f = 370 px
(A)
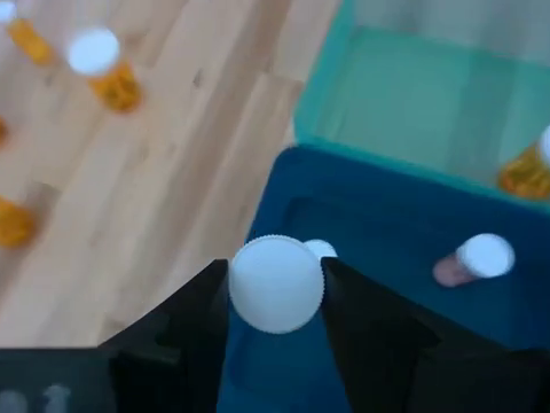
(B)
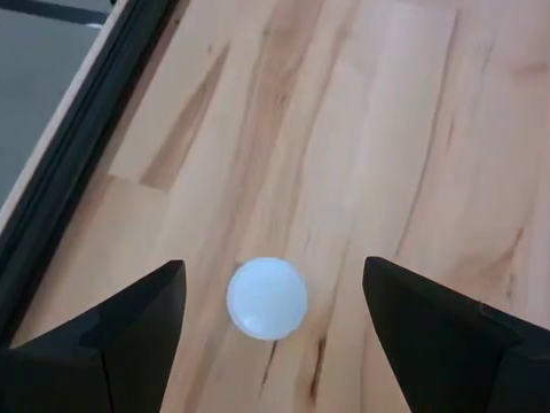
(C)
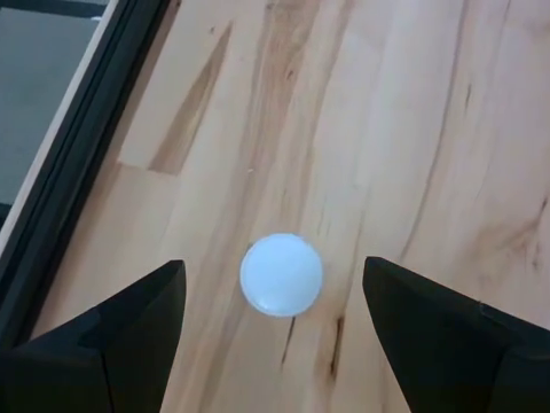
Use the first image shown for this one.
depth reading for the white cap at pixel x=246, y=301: 93mm
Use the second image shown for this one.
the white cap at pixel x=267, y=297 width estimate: 25mm
